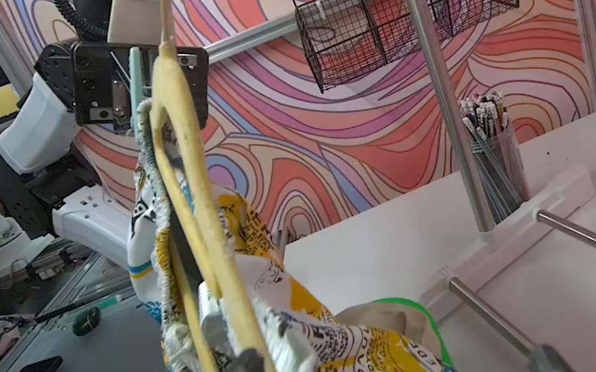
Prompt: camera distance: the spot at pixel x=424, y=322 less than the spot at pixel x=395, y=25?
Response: yes

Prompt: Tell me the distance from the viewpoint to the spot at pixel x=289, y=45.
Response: 32.2in

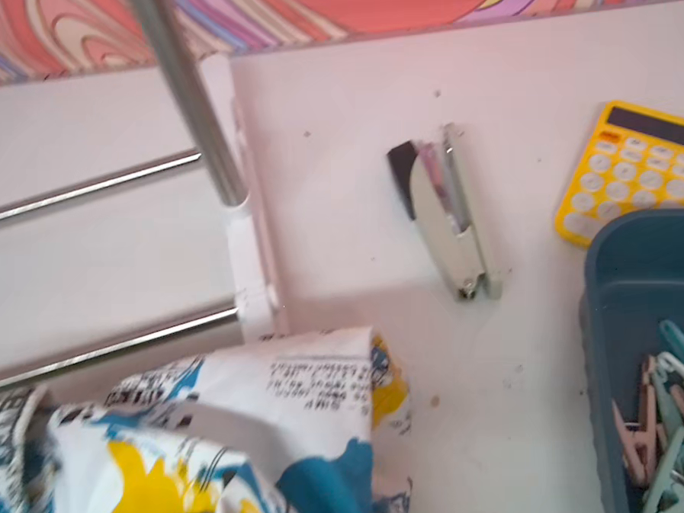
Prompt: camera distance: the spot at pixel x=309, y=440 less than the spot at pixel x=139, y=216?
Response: yes

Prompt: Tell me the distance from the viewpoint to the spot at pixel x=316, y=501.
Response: 8.5in

